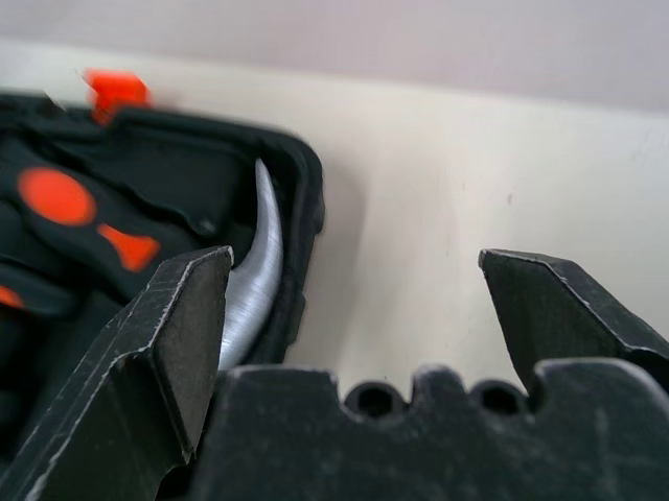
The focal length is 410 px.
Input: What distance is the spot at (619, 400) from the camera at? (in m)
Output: Maybe 0.050 metres.
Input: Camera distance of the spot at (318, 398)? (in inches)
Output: I'd say 2.1 inches.
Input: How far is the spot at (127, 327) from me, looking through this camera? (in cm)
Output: 6.1 centimetres from the camera.
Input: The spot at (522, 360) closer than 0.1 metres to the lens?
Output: Yes
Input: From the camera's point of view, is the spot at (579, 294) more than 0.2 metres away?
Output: No
